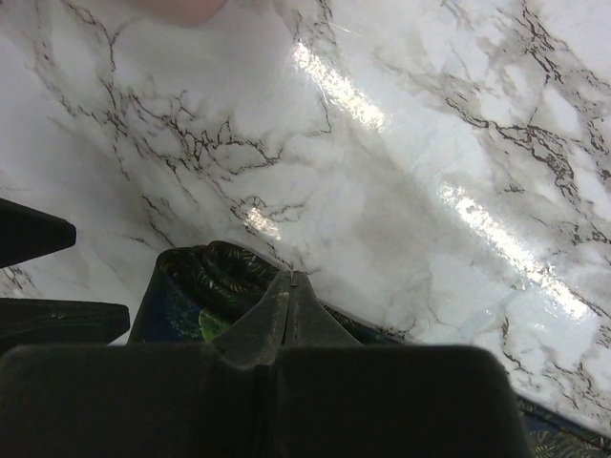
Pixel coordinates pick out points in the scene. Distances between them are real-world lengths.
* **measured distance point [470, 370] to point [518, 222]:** 0.153 m
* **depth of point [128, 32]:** 0.172 m
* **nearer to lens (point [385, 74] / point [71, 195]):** point [385, 74]
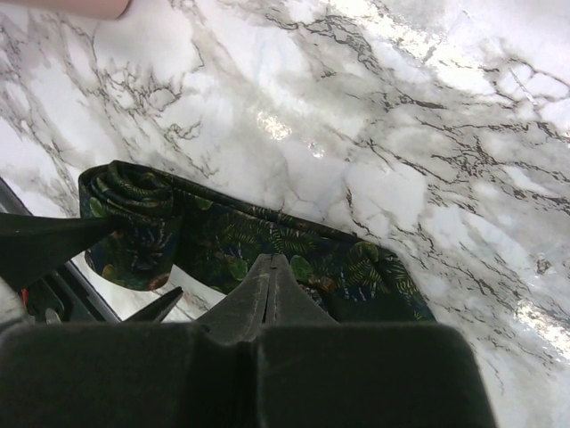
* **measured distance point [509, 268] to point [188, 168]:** 0.197 m
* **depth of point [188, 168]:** 0.240 m
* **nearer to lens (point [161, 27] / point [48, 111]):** point [161, 27]
